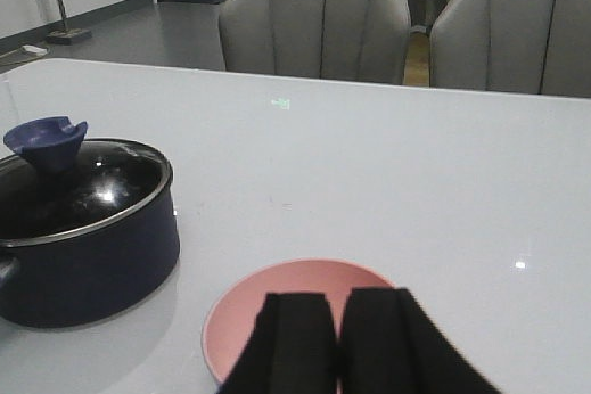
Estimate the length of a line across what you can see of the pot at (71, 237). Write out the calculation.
Physical size: about 16.0 cm
Edge pixels: (71, 123), (71, 325)
Size in the image = 325 - 123 = 202 px
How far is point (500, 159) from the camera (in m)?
0.67
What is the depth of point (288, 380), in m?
0.08
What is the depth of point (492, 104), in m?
0.83
